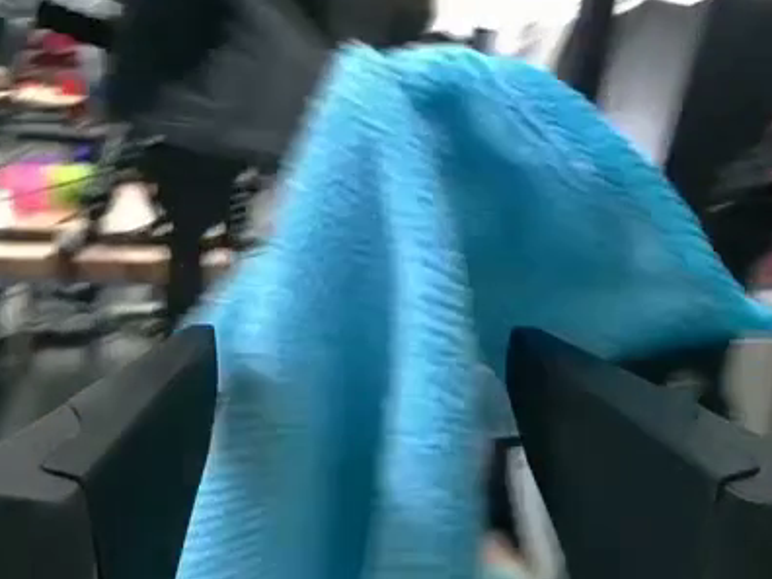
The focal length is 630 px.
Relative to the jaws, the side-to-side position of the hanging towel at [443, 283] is 11 millimeters to the right.
